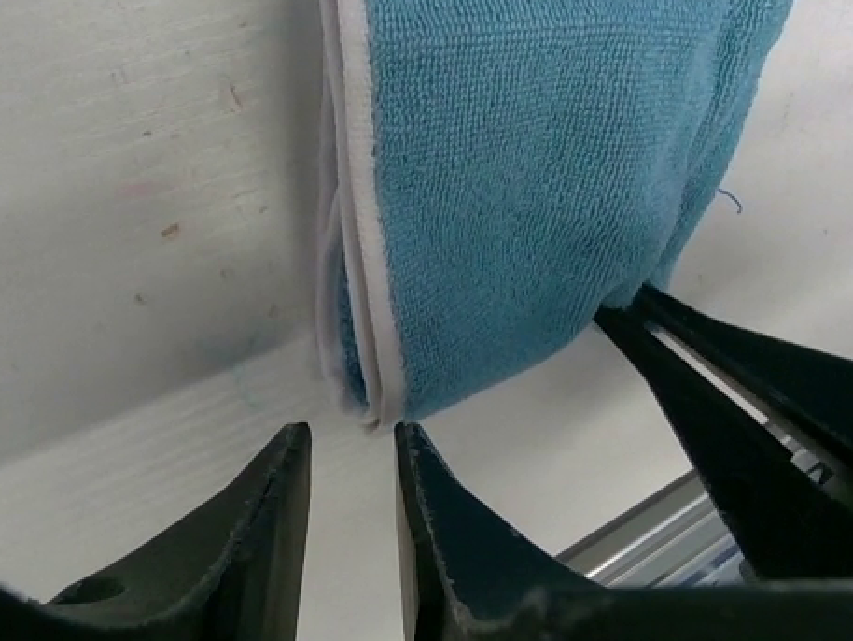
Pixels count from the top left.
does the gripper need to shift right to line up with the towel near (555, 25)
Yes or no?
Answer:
yes
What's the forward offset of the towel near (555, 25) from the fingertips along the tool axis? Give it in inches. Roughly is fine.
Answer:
2
